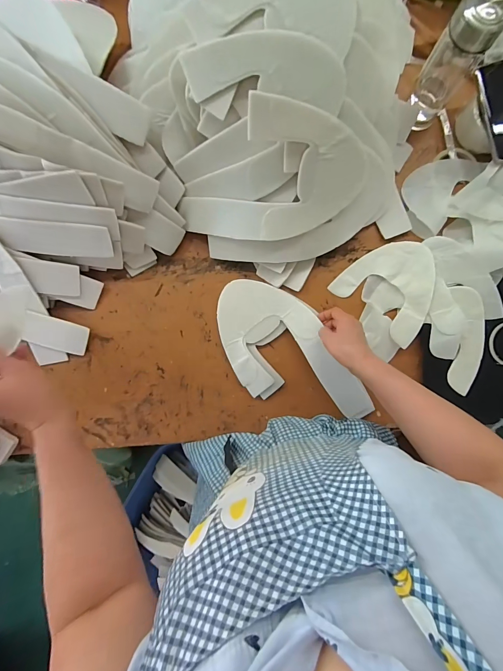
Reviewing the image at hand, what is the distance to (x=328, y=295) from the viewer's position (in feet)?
1.967

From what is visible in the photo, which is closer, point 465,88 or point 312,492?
point 312,492

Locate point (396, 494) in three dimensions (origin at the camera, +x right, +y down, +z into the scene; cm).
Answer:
(10.3, 11.2, 21.0)

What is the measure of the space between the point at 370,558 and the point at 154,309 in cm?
53.9

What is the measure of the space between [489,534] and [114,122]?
0.652 meters

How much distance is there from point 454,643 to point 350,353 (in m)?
0.363

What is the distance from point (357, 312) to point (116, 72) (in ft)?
1.933

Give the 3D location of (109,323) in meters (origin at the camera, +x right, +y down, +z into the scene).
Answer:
(-0.265, -0.021, 0.624)

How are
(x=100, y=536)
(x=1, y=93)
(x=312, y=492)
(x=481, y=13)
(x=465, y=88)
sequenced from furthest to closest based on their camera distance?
1. (x=465, y=88)
2. (x=1, y=93)
3. (x=481, y=13)
4. (x=100, y=536)
5. (x=312, y=492)

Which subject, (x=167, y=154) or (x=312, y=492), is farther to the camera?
(x=167, y=154)

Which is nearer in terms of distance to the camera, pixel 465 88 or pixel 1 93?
pixel 1 93

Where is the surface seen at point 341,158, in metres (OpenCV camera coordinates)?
(0.138, -0.263, 0.476)

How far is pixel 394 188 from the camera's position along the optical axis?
0.568 m

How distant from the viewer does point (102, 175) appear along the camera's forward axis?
1.626ft

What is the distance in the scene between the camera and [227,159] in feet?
1.660

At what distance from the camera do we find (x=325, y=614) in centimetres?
16.5

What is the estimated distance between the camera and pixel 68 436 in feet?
1.251

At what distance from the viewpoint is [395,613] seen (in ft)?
0.527

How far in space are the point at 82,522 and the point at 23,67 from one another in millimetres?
588

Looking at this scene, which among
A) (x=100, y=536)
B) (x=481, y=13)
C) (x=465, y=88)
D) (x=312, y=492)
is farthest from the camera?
(x=465, y=88)

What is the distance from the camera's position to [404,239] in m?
0.587

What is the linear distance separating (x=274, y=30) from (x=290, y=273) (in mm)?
322

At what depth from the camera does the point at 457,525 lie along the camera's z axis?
0.183 metres
